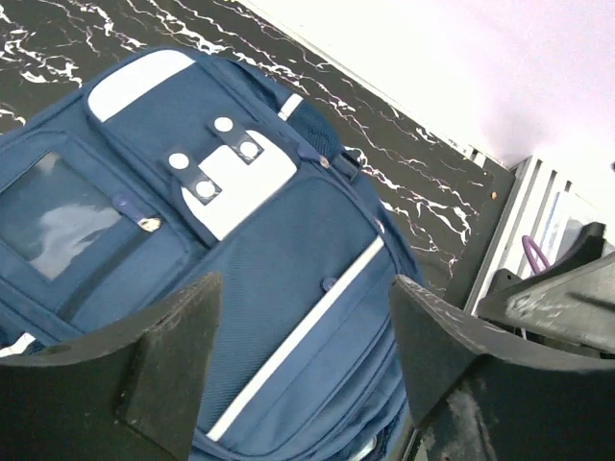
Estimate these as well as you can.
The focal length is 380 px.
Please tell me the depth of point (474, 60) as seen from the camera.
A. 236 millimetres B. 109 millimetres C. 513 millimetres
C
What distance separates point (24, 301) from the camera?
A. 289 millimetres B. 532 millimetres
A
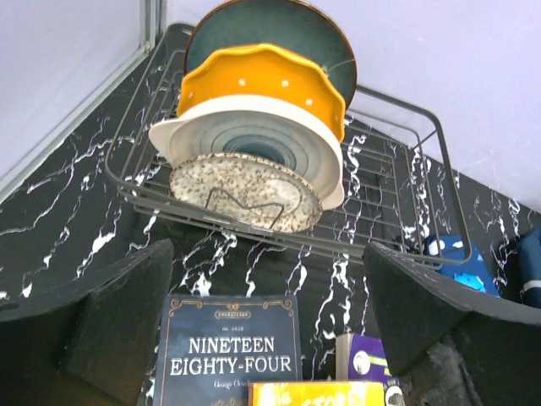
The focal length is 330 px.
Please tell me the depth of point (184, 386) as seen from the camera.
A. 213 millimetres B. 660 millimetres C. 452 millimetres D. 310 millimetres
D
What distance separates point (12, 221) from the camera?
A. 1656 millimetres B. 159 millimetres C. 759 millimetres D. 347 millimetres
D
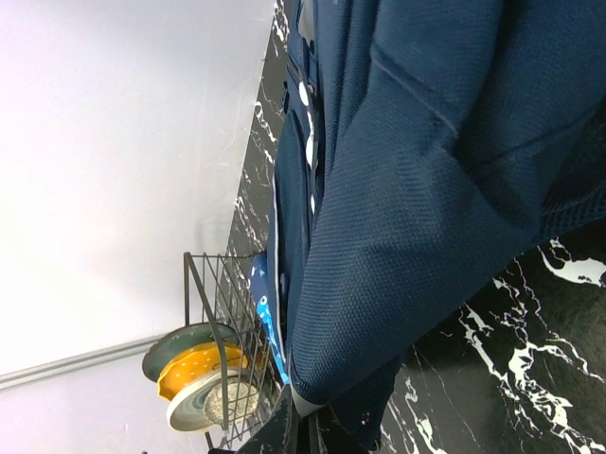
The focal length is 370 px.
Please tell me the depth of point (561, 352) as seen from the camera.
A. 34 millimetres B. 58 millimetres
A
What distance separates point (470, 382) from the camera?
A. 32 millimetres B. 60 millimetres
A
